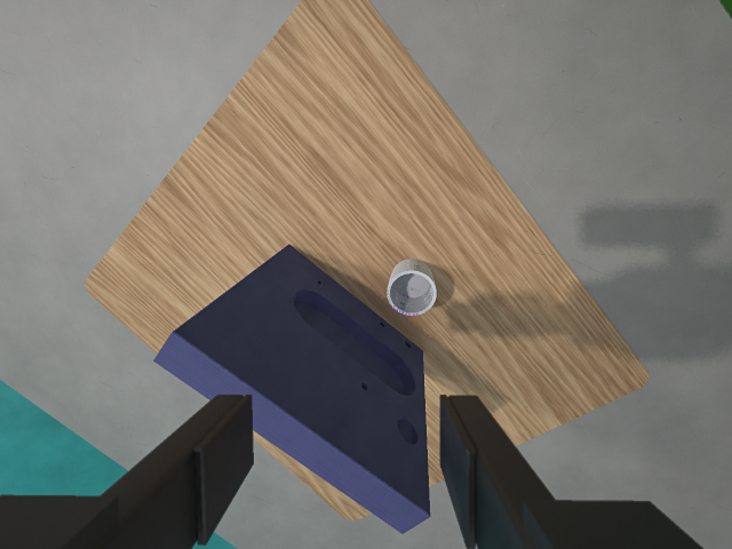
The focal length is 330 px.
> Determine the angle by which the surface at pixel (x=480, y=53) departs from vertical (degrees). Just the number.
90
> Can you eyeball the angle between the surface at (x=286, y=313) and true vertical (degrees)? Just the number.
0
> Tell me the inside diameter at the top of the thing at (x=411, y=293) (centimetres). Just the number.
3
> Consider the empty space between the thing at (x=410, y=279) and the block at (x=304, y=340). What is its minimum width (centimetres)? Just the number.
3
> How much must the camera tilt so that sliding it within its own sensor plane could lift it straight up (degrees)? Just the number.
68
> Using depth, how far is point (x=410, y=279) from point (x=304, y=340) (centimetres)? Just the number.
11
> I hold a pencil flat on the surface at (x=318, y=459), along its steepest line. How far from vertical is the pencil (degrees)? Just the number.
90
